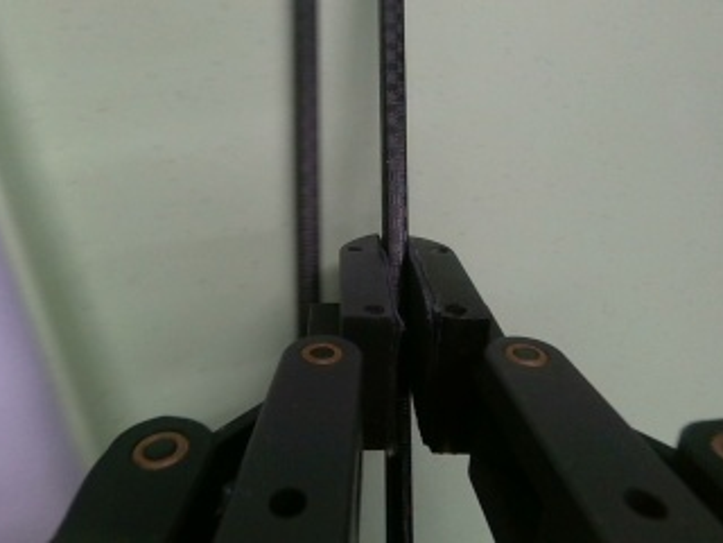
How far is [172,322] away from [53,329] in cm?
2.1

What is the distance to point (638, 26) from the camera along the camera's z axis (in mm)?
158

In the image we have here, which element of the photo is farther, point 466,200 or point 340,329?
point 466,200

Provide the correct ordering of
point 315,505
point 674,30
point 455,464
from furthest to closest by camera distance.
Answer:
point 674,30 → point 455,464 → point 315,505

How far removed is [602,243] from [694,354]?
0.047 meters

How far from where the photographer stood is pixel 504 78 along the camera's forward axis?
135mm

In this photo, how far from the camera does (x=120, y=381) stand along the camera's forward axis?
0.090 m

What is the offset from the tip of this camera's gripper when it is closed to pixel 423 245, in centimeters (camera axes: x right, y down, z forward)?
(0.6, -0.7, -1.6)

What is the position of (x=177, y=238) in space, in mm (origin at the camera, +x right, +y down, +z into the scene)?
(-37, -7, 97)

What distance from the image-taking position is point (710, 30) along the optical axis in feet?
0.567

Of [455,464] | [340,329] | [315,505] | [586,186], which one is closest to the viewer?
[315,505]

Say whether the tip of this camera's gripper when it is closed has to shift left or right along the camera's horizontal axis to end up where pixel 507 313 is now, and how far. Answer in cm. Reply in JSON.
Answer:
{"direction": "right", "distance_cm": 3.1}

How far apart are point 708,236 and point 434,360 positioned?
0.130 meters

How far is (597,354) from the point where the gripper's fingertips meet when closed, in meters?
0.068

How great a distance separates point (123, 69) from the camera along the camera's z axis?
97mm

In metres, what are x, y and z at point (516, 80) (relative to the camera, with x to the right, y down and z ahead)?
(0.043, -0.053, 0.136)

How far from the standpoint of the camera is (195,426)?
0.062 metres

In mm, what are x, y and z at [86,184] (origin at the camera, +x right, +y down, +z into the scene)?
(-53, -17, 92)

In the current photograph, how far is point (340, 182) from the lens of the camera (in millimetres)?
113

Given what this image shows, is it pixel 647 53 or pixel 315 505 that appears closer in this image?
pixel 315 505

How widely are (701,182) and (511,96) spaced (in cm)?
7.6

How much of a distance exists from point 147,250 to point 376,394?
0.174 feet

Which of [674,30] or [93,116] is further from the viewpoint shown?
[674,30]

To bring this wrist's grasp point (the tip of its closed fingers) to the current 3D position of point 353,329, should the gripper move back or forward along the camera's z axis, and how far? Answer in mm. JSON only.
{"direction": "back", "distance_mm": 37}

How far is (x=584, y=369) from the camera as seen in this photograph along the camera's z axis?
135mm

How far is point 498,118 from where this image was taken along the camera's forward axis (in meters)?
0.133

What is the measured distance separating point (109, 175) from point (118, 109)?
0.014 metres
